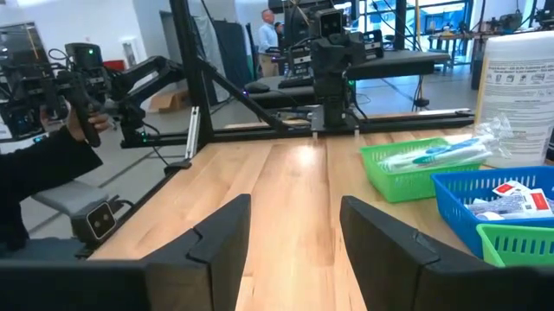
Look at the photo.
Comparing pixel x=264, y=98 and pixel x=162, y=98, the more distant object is pixel x=162, y=98.
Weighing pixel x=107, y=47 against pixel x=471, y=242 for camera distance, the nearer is pixel x=471, y=242.
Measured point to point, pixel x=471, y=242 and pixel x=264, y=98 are eighty-seven centimetres apart.
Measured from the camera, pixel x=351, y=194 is forty-six centimetres away.
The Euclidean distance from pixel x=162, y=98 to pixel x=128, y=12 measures one hundred fifty-five centimetres.
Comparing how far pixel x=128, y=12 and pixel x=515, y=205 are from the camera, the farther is pixel x=128, y=12.
